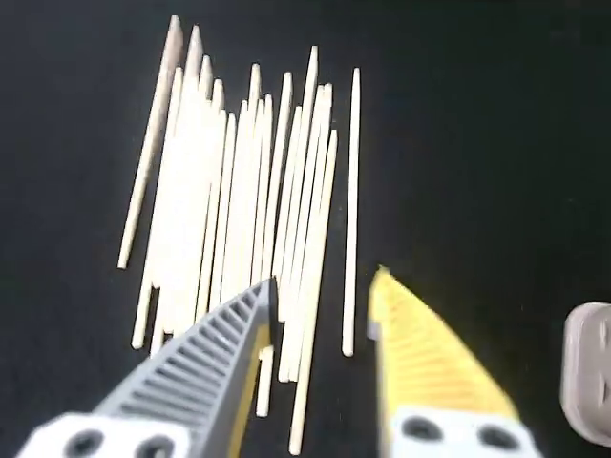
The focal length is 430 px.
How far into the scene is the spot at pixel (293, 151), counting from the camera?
0.297 meters
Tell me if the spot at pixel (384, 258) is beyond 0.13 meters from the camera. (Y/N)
Y
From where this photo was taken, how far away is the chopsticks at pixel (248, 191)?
0.287 meters
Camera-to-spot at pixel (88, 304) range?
0.264 meters
